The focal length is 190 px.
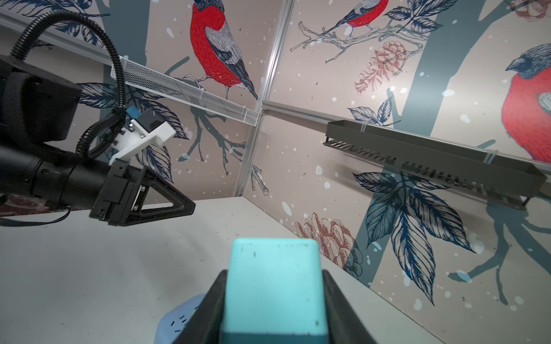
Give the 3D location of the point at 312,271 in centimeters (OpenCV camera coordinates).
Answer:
(1.6, 3.9, 8.0)

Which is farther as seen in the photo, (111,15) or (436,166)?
(111,15)

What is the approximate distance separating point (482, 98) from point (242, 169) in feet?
2.73

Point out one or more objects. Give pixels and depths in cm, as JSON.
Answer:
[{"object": "light blue plug", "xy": [275, 297], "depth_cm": 7.6}]

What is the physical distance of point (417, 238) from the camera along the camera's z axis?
0.54 meters

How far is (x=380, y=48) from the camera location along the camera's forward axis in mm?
622

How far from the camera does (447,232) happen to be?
50.0 cm

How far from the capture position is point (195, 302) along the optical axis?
325mm

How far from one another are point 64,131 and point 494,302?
0.84 meters

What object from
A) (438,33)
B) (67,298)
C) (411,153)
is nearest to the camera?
(67,298)

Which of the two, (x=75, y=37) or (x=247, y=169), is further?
(x=247, y=169)

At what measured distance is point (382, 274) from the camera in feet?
1.91

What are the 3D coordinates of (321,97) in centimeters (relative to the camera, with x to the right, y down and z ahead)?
(17.9, -25.4, 73.6)

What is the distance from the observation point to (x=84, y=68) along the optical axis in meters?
0.47

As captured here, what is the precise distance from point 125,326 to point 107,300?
5.8 centimetres

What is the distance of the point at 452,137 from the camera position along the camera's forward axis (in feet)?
1.65

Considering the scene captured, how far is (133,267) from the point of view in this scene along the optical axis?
38.6 cm

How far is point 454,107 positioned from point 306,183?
476 millimetres
